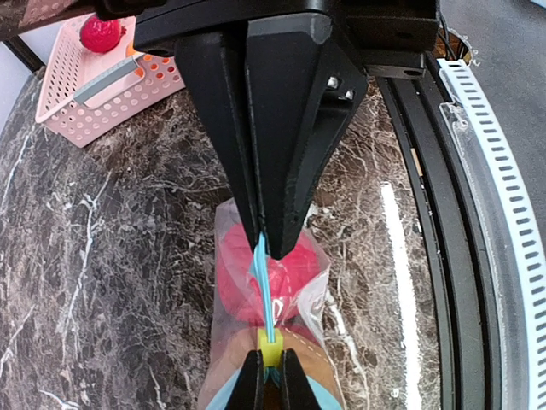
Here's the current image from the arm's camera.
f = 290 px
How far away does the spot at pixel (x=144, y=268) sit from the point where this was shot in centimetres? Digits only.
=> 25.5
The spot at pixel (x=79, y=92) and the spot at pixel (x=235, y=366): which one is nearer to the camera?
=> spot at pixel (x=235, y=366)
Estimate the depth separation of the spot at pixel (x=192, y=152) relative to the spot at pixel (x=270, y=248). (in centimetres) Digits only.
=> 18.9
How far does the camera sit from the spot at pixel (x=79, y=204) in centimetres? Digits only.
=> 30.1
